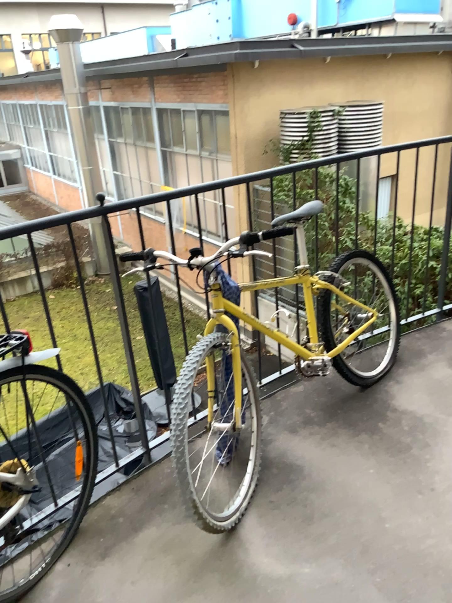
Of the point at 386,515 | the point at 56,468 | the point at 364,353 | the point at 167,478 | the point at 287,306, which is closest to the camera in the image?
the point at 56,468

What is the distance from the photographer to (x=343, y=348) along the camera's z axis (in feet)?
6.97

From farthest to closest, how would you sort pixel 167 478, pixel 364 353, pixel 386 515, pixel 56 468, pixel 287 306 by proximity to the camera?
1. pixel 364 353
2. pixel 287 306
3. pixel 167 478
4. pixel 386 515
5. pixel 56 468

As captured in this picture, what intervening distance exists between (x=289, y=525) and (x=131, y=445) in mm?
653

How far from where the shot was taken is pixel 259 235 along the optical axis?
1.58 m

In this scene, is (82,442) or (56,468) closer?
(56,468)

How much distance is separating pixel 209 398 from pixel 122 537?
1.73 ft

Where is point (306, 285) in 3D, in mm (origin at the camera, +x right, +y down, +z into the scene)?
(339, -41, 2090)

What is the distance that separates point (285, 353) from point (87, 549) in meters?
1.13

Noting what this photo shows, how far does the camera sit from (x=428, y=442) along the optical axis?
6.38ft

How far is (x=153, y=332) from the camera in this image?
69.8 inches

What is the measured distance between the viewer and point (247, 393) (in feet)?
6.17

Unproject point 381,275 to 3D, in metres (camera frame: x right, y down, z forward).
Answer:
(0.77, -0.10, 2.46)

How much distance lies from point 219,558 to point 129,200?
115 cm

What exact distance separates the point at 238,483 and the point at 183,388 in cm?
48

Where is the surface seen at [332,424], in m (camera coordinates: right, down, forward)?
(0.45, 0.54, 2.09)

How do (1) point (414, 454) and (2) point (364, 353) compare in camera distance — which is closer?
(1) point (414, 454)

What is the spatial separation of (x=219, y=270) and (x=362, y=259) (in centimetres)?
97

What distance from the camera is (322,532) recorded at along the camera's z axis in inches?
63.3

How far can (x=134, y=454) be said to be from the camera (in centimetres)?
189

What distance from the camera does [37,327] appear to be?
73.9 inches

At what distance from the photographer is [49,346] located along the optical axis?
1.55 meters

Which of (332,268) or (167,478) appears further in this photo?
(332,268)
